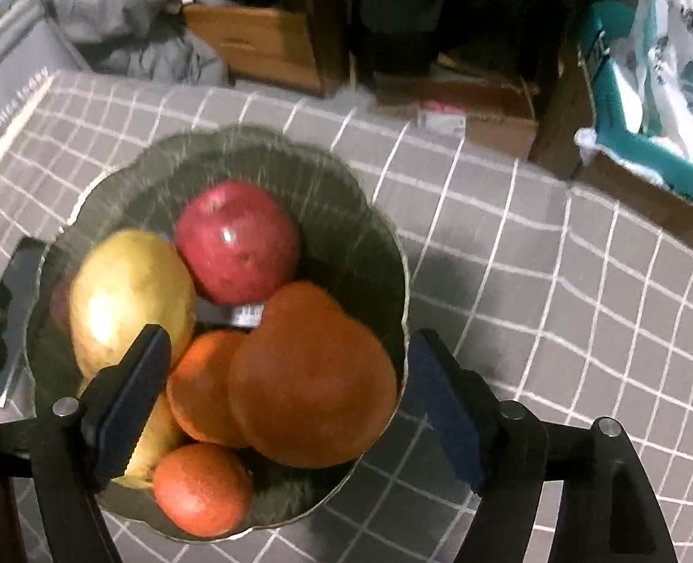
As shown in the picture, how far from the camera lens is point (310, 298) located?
0.596 feet

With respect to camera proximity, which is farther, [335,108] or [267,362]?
[335,108]

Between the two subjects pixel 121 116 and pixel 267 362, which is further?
pixel 121 116

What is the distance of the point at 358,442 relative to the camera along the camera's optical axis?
0.425 ft

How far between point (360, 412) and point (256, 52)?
766mm

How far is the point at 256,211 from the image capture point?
18.4 centimetres

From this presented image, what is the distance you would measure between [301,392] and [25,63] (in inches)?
20.35

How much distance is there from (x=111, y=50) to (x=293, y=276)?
68.2 centimetres

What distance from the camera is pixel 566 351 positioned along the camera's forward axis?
18.1 centimetres

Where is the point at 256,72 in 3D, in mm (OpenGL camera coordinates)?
(-189, 461, -722)

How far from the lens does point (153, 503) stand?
15.6cm

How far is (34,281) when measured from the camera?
0.241 metres

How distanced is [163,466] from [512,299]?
19.6cm

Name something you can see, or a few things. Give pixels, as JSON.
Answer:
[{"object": "teal box", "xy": [669, 159]}, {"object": "dark glass bowl", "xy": [365, 232]}]

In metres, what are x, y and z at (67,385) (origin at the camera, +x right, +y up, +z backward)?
(-0.180, -0.077, -0.193)

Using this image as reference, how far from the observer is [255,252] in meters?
0.181

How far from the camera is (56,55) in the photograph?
1.035 ft

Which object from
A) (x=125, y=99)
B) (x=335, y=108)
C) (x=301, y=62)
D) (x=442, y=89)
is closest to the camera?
(x=335, y=108)
